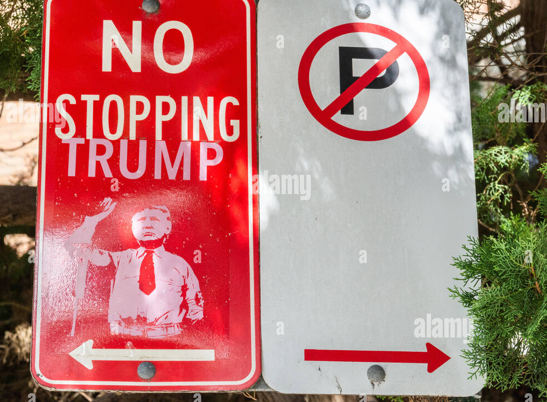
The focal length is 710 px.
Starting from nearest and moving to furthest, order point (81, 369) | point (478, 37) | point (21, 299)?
point (81, 369)
point (478, 37)
point (21, 299)

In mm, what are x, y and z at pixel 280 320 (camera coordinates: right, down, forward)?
(21, 346, 2050)

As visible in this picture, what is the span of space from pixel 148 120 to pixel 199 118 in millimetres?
154

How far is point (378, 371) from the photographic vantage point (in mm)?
2021

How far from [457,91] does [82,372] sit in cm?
144

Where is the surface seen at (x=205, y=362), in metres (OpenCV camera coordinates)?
(-0.19, 0.46, 2.01)

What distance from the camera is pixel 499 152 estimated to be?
14.2 feet

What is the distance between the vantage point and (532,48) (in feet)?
16.2

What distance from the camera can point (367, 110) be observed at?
2.24m

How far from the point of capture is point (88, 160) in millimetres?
2102

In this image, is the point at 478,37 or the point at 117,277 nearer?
the point at 117,277

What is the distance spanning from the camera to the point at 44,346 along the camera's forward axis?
78.3 inches

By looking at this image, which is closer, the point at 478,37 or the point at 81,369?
the point at 81,369

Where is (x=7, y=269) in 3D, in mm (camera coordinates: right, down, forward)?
(-2461, 634, 6608)

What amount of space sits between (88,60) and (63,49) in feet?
0.28

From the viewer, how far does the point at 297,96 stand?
2229 millimetres

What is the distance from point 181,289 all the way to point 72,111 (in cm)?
63

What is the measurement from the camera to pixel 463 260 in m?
2.11

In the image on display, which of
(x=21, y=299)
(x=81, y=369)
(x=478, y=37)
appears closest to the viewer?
(x=81, y=369)

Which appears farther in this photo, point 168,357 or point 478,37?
point 478,37

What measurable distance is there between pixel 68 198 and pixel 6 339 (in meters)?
4.95

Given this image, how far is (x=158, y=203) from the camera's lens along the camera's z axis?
2094 millimetres

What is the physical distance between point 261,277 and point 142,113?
61cm
